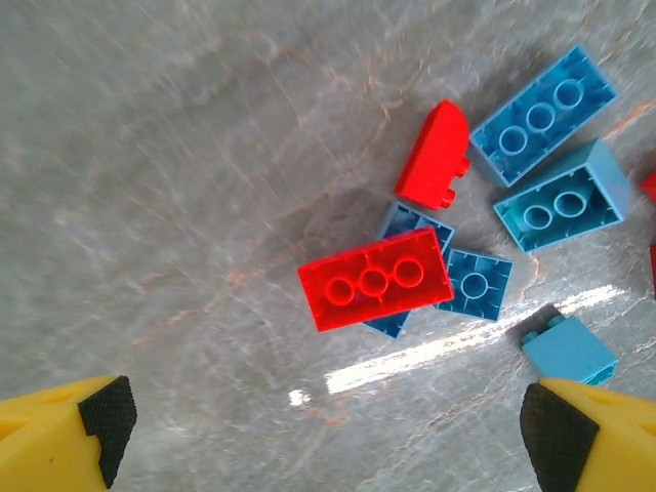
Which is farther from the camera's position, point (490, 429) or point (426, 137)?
point (490, 429)

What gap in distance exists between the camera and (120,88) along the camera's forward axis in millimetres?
218

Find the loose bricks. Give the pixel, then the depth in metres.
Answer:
[561, 205], 0.193 metres

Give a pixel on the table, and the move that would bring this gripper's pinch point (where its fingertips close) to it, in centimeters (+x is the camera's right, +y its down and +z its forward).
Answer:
[153,205], offset (-9.6, -5.8, 13.2)

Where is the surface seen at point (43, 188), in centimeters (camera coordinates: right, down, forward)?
(-15.9, -3.4, 22.7)

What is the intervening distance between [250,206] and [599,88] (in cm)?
17.9

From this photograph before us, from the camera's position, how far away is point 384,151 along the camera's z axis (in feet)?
0.706

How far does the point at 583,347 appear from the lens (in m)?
0.200

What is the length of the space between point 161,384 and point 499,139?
0.229 m

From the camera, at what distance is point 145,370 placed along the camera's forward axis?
239mm

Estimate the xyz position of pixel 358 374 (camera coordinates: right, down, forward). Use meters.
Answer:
(0.020, 0.074, 0.232)

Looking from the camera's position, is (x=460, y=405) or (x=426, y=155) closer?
(x=426, y=155)

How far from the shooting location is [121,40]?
214 millimetres

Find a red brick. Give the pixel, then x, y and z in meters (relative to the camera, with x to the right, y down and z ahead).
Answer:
(373, 279), at (0.023, 0.015, 0.182)

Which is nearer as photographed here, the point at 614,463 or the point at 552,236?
the point at 614,463

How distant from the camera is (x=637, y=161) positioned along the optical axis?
209 mm

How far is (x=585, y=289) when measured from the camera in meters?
0.219

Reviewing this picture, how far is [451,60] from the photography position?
0.207 metres

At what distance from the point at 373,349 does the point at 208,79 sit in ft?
0.570

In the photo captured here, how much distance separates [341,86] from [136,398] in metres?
0.216
